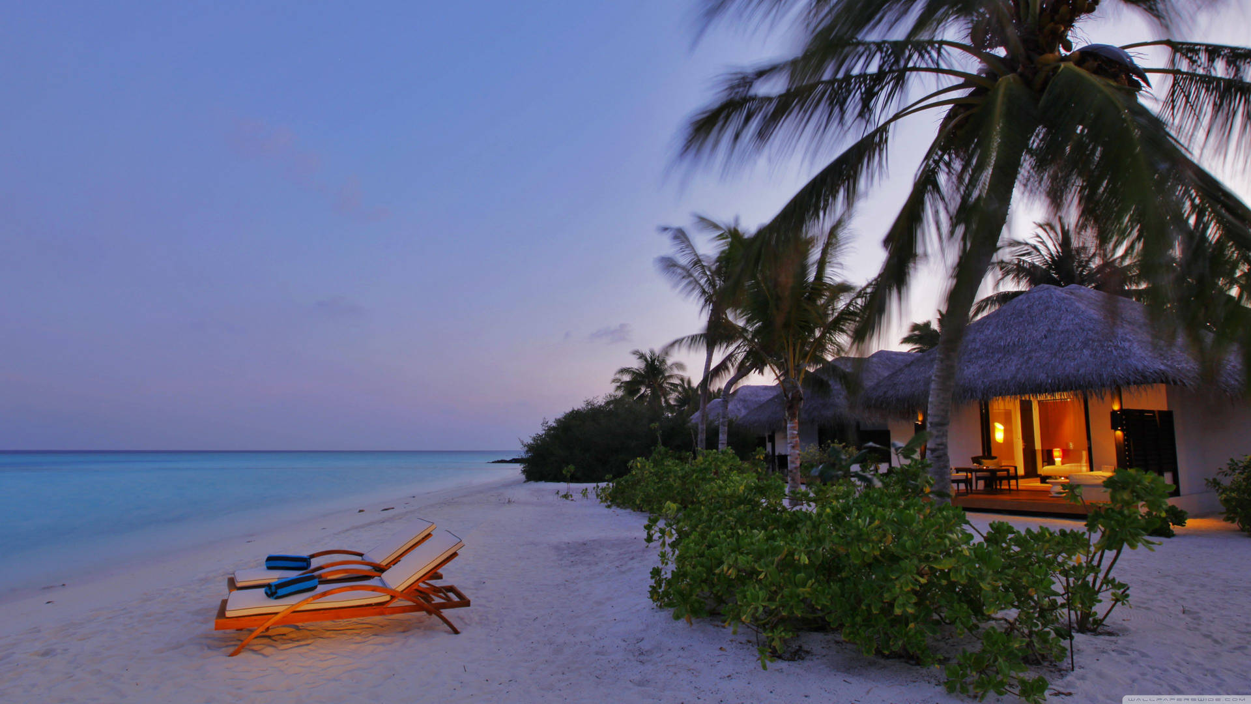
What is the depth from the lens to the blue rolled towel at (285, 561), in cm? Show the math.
Edge pixels: (265, 561), (310, 563)
Real size across the view ≈ 32.9 cm
Size in the image = √((310 − 265)² + (563 − 561)²) = 45 px
Focal length ≈ 570 px
Distance = focal length × real size / size in the image = 570 × 32.9 / 45 = 416.7 cm
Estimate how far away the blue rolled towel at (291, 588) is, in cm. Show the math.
Edge pixels: (264, 592), (318, 579)
Real size across the view ≈ 32.8 cm
Size in the image = √((318 − 264)² + (592 − 579)²) = 56 px
Distance = focal length × real size / size in the image = 570 × 32.8 / 56 = 333.9 cm
